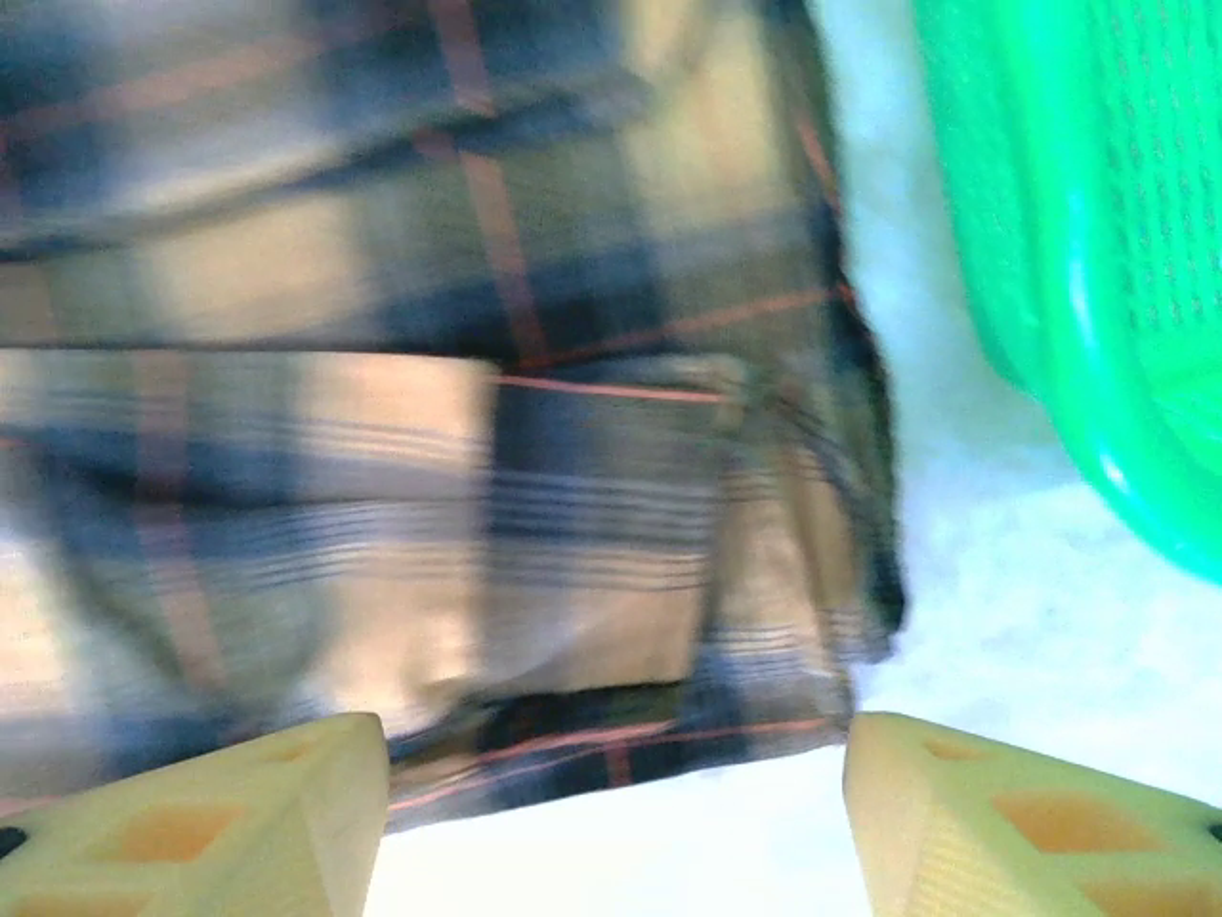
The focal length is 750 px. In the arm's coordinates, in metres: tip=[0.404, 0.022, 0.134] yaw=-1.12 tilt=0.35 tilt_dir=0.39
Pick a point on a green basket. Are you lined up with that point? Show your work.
Green basket: at (1075, 106)
Where the gripper would land: (603, 572)
Error right in the image ≈ 0.073 m
Error up in the image ≈ 0.089 m
Image right, in the arm's axes = (cos(yaw), sin(yaw)) = (cos(-1.12), sin(-1.12)) = (0.436, -0.900)
Image up, in the arm's axes = (-sin(yaw), cos(yaw)) = (0.900, 0.436)
Move = error right * image right + error up * image up = 0.073 * (0.436, -0.900) + 0.089 * (0.900, 0.436) = (0.112, -0.027) m
New position = tip + move = (0.404, 0.022) + (0.112, -0.027) = (0.516, -0.005) m
Length of the move = sqrt(0.112^2 + (-0.027)^2) = 0.115 m
Lined up (within 0.02 m)? 0.115 >= 0.02, so no
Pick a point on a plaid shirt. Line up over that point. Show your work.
Plaid shirt: at (443, 392)
Where the gripper would land: (603, 572)
Error right in the image ≈ -0.037 m
Error up in the image ≈ 0.045 m
Image right, in the arm's axes = (cos(yaw), sin(yaw)) = (cos(-1.12), sin(-1.12)) = (0.436, -0.900)
Image up, in the arm's axes = (-sin(yaw), cos(yaw)) = (0.900, 0.436)
Move = error right * image right + error up * image up = -0.037 * (0.436, -0.900) + 0.045 * (0.900, 0.436) = (0.024, 0.053) m
New position = tip + move = (0.404, 0.022) + (0.024, 0.053) = (0.428, 0.075) m
Length of the move = sqrt(0.024^2 + 0.053^2) = 0.058 m
Lined up already (within 0.02 m)? 0.058 >= 0.02, so no
